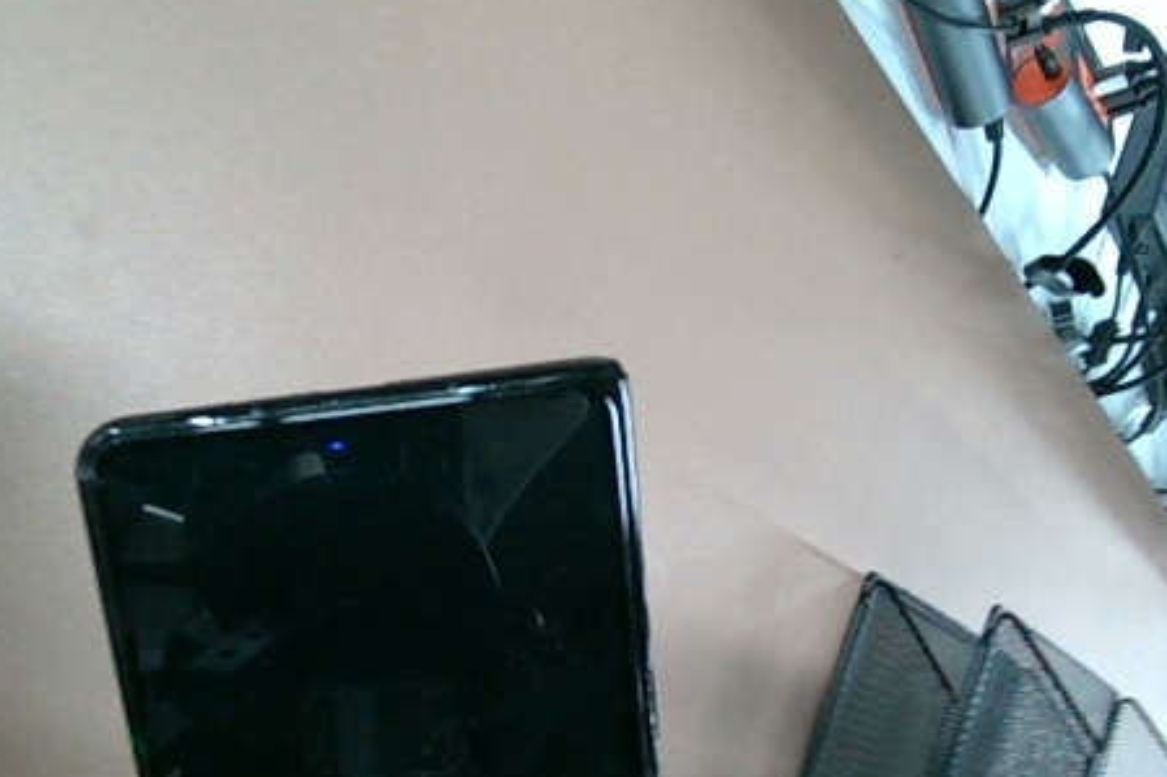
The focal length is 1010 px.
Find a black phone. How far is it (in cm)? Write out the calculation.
Pixel: (383, 744)
Edges: (138, 775), (655, 730)
Apparent span = sqrt((655 - 138)**2 + (775 - 730)**2) = 519 px
Actual span ~ 6.9 cm
Depth = focal length * actual span / apparent span = 1010 * 6.9 / 519 = 13.4 cm
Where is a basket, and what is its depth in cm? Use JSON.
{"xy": [975, 744], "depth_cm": 51.3}
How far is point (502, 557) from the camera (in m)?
0.130
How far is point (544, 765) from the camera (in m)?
0.136
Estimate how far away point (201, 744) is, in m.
0.132
